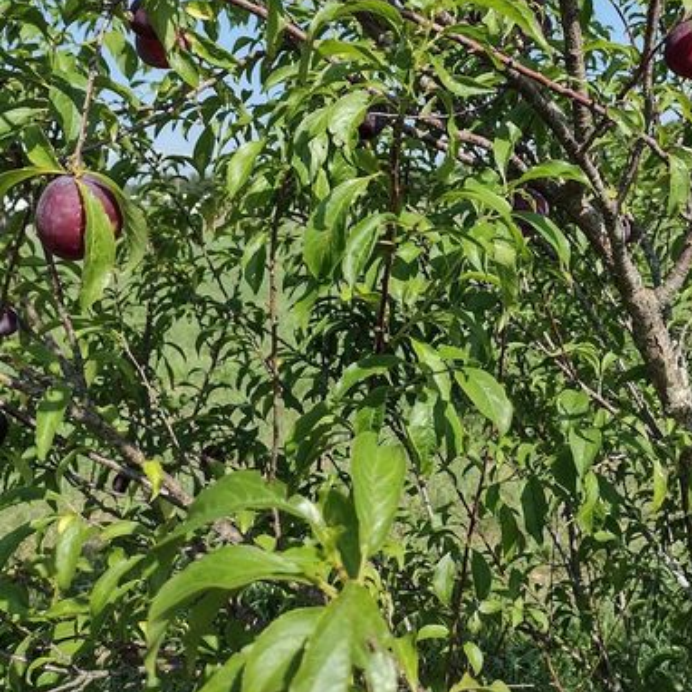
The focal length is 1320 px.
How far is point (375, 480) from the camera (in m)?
0.636
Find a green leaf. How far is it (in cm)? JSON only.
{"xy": [230, 575], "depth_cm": 57.3}
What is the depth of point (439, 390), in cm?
77.1
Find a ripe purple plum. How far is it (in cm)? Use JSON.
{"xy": [71, 214], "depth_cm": 79.5}
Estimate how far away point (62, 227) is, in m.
0.799
